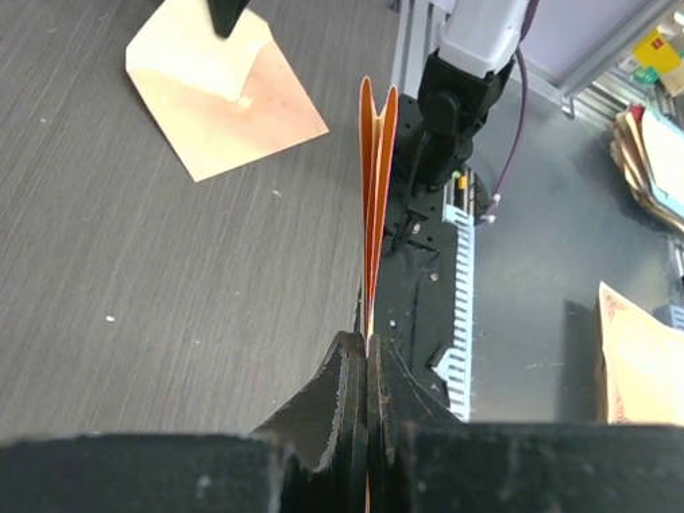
Query: I want to know how far the surface at [37, 15] is from the camera. (Unit: meters) Roughly is fine.
Result: 0.48 metres
Query: Quick one: depth of the surface at [645, 261], in meters? Roughly is fine.
Result: 0.72 metres
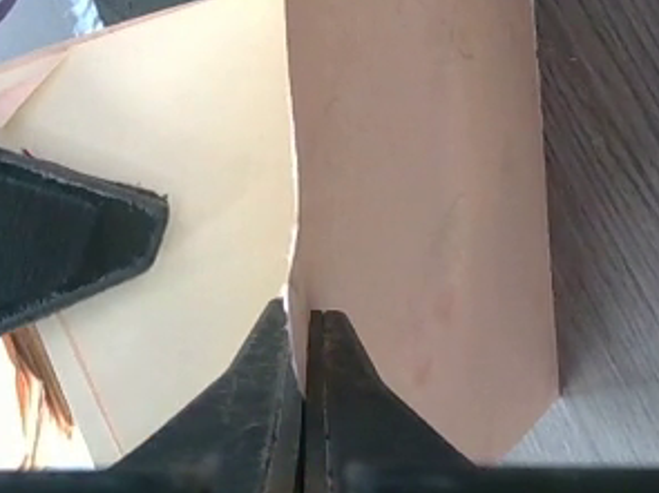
Query: I want to know how far the surface at [438, 453] is from the camera. (Unit: meters) Roughly is fine.
Result: 0.09 metres
Query: Quick one: depth of the surface at [208, 293], in meters? Roughly is fine.
Result: 0.16 metres
